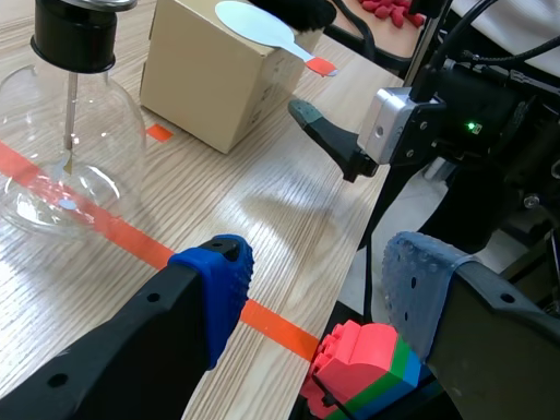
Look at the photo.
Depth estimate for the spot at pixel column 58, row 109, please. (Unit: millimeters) The camera is 231 millimeters from the spot at pixel column 58, row 109.
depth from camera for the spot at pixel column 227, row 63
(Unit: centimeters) I'd say 35.2 centimeters.
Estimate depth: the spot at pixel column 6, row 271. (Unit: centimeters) Close to 25.5 centimeters.
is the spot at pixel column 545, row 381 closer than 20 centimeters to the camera yes
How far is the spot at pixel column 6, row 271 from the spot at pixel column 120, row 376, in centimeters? 21.8 centimeters or so.
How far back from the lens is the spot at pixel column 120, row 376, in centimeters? Estimated at 8.2 centimeters.
